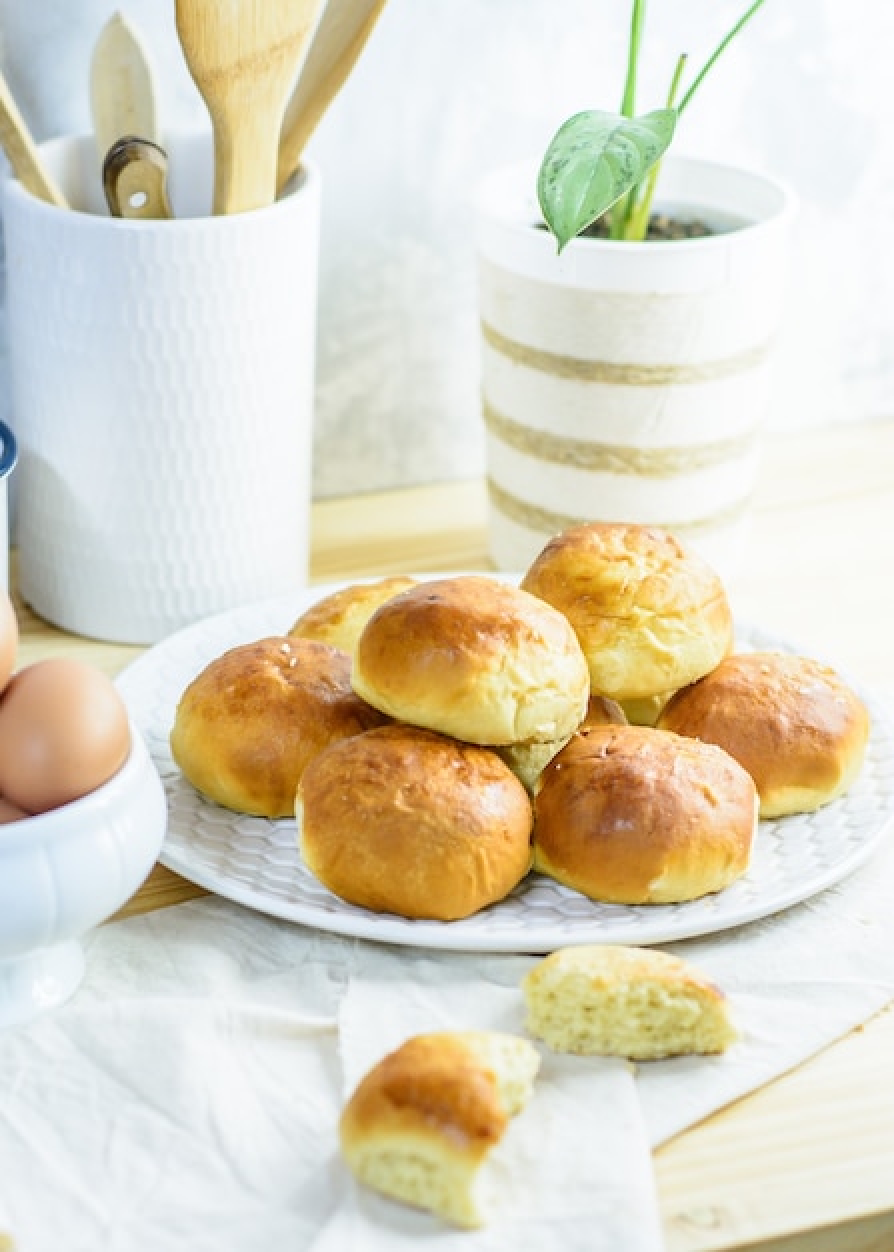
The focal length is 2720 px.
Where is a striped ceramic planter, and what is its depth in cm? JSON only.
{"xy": [627, 363], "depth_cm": 104.4}
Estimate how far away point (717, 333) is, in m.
1.048
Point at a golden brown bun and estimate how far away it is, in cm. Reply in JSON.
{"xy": [475, 663], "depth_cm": 89.3}
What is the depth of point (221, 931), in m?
0.898
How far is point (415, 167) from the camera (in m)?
1.154
